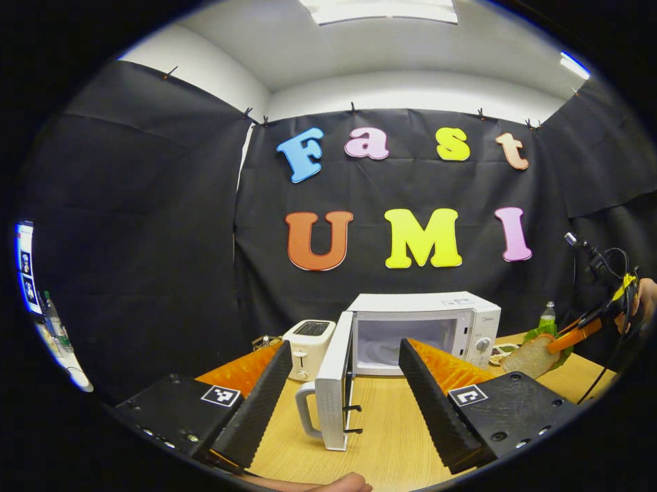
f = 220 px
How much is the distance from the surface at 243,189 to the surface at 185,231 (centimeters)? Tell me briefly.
Approximately 39.7 centimeters.

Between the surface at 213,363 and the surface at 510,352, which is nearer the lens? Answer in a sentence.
The nearer one is the surface at 510,352.

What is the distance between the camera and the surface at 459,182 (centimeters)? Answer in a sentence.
I'd say 83.7 centimeters.

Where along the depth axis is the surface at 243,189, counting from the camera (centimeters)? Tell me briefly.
Roughly 102.1 centimeters.

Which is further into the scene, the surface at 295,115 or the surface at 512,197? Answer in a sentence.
The more distant is the surface at 295,115.

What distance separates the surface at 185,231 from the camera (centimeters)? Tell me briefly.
Roughly 76.2 centimeters.

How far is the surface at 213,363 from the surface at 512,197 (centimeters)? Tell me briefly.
Estimated: 164.4 centimeters.

